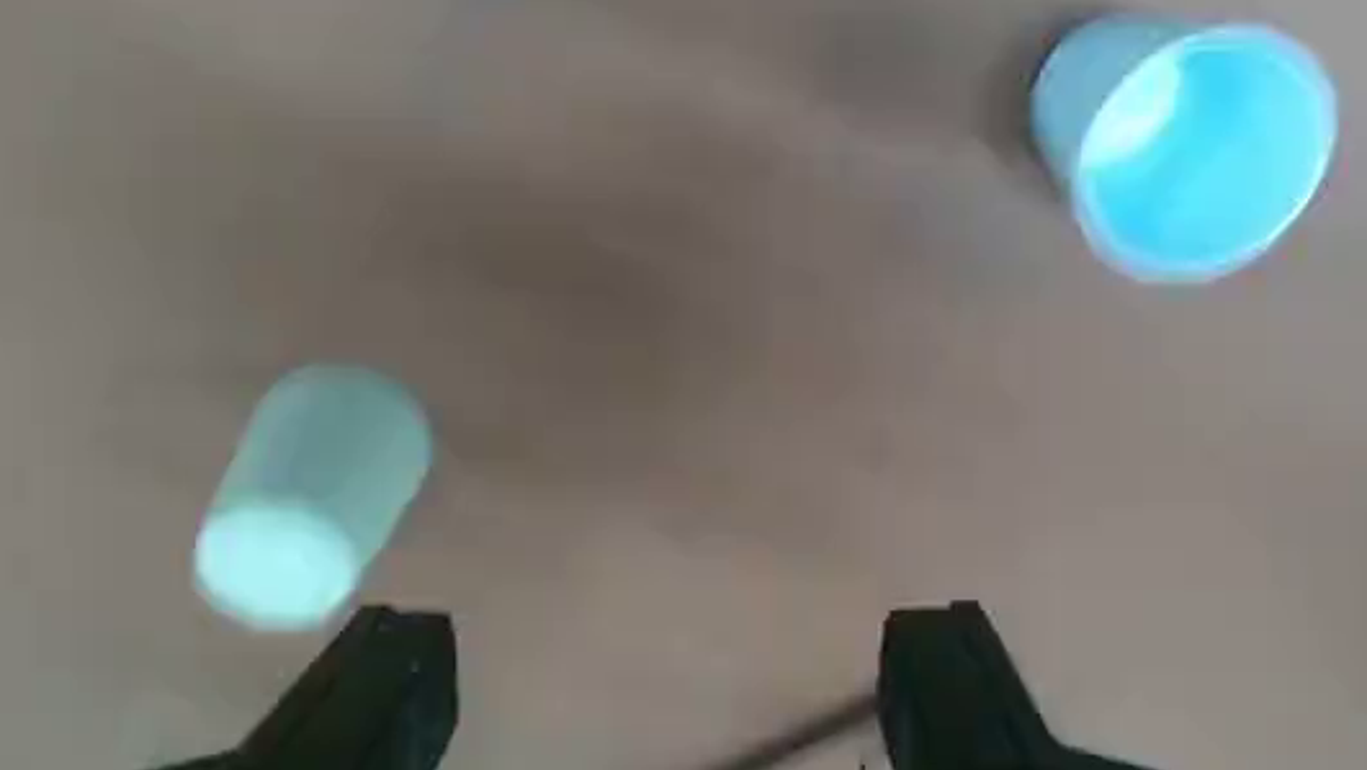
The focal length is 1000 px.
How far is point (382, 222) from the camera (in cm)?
38.6
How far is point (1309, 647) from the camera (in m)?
0.516
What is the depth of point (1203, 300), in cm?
41.9
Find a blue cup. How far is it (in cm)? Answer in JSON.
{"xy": [1185, 135], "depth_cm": 36.0}
